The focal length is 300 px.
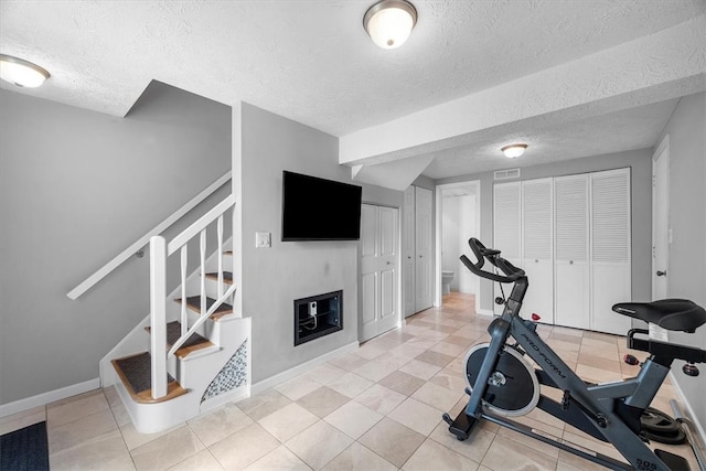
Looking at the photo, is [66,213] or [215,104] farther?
[215,104]

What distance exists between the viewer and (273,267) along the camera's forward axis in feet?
8.63

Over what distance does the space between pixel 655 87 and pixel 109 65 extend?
3.18 metres

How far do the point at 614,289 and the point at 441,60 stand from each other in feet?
13.2

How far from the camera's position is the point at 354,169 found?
3.32m

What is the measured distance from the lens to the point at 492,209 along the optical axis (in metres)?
4.88

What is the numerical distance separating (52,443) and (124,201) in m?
1.83

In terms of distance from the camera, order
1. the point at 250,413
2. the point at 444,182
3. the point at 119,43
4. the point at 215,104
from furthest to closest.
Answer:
1. the point at 444,182
2. the point at 215,104
3. the point at 250,413
4. the point at 119,43

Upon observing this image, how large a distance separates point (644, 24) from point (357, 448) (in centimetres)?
279

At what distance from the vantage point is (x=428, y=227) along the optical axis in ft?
17.4

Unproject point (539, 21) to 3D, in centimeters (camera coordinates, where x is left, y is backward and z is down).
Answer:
(-93, -148, -106)

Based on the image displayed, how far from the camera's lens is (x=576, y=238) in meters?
4.20

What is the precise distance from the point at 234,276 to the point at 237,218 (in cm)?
47

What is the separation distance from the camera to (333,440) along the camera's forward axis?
6.31ft

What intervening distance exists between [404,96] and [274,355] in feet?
7.95

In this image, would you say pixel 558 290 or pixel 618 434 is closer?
pixel 618 434

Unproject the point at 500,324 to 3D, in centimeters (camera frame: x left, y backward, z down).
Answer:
(-95, -192, 58)

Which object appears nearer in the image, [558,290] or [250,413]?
[250,413]

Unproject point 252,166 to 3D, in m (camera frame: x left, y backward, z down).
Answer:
(0.84, -2.48, -0.58)

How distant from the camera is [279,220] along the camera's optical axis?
8.75 ft

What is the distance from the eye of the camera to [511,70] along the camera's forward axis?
6.25ft

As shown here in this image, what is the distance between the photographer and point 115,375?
2.56 meters

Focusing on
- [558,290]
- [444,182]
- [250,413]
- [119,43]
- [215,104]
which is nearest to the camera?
[119,43]
